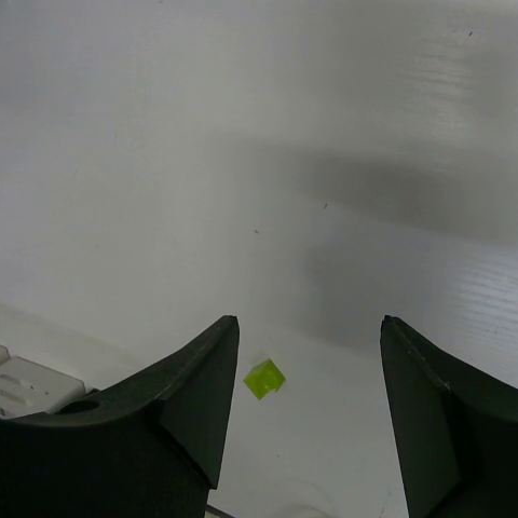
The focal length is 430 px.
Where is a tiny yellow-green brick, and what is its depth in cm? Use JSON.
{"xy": [263, 380], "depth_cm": 24.5}
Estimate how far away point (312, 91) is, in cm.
18.2
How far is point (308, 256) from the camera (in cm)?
21.3
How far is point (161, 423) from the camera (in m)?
0.074
